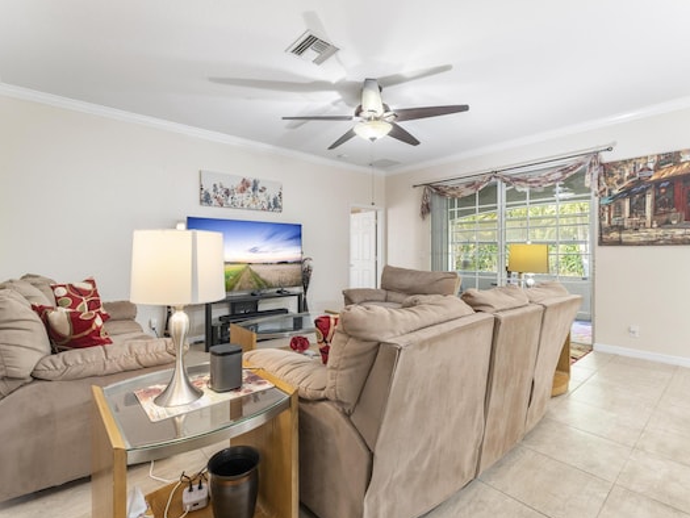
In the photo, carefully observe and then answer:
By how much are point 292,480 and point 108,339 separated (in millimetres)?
1400

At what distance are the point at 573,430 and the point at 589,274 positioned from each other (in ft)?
8.50

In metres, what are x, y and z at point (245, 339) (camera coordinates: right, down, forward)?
(-0.86, 0.69, 3.03)

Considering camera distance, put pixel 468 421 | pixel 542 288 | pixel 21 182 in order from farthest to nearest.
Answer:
pixel 21 182, pixel 542 288, pixel 468 421

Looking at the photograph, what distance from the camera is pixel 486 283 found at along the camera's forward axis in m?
5.21

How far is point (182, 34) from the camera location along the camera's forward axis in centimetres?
244

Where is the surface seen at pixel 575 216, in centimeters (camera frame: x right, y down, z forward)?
(275, -51, 438)

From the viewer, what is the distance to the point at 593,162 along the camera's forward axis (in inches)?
162

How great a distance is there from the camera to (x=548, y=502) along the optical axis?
1.64 meters

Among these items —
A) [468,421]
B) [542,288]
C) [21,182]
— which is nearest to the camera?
[468,421]

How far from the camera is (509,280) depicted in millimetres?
4932

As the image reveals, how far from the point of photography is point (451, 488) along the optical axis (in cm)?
158

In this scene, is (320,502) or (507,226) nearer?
(320,502)

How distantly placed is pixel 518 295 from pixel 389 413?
1.06 m

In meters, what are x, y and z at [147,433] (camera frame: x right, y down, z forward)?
(-0.58, 0.51, 1.04)

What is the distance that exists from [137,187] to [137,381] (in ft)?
10.1

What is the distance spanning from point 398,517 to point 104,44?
3393mm

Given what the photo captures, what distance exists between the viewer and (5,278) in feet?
10.4

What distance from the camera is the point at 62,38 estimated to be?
2460 millimetres

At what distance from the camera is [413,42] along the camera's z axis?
2.55 metres

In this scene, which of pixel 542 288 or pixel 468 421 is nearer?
pixel 468 421

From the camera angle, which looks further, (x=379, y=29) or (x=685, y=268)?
(x=685, y=268)

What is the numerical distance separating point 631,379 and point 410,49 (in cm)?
334
